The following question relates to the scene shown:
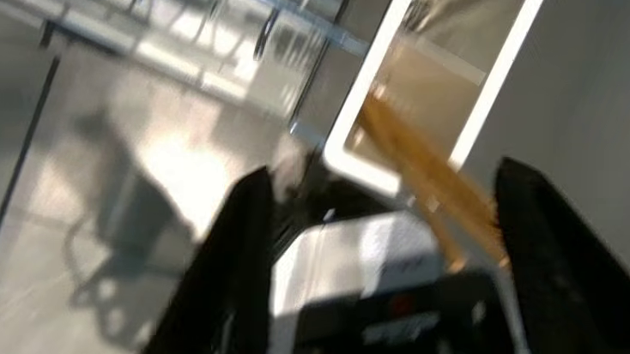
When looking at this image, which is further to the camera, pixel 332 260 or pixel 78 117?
pixel 78 117

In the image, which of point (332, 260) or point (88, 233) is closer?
point (332, 260)

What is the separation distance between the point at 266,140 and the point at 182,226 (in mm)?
184

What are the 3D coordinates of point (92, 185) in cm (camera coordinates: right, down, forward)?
(-31.9, 1.4, 82.3)

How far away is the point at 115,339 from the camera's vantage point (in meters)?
0.86

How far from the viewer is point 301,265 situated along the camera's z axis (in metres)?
0.59

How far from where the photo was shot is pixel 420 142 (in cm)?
33.9

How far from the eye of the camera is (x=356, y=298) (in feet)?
2.04

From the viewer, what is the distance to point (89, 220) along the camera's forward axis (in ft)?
2.72

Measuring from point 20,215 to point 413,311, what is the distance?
56.2 centimetres

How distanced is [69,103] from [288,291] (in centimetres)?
42.8

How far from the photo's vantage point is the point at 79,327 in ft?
2.79

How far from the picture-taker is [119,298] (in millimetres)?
856

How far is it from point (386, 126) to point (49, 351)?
0.71 metres

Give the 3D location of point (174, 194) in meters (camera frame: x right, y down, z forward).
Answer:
(-0.209, 0.027, 0.852)

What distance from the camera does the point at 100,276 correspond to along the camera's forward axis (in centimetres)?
84.6

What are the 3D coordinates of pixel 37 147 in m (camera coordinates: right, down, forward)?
(-0.382, -0.040, 0.797)

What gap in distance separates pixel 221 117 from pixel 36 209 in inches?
11.39

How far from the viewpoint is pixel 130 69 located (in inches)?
31.89

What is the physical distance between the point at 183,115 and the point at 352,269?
1.248ft

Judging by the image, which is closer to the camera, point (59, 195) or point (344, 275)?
point (344, 275)
